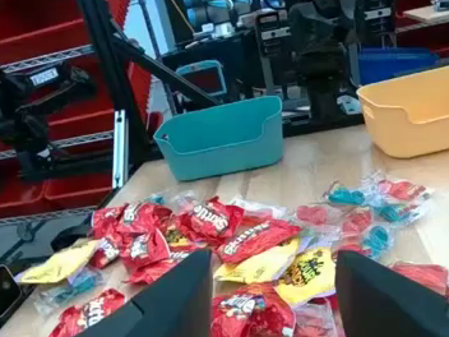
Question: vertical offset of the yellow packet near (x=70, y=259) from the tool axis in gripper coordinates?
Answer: Down: 6.9 inches.

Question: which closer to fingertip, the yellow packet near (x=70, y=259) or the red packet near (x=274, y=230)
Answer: The red packet.

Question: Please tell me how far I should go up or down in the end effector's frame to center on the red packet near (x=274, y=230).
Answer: Down: 5.1 inches.

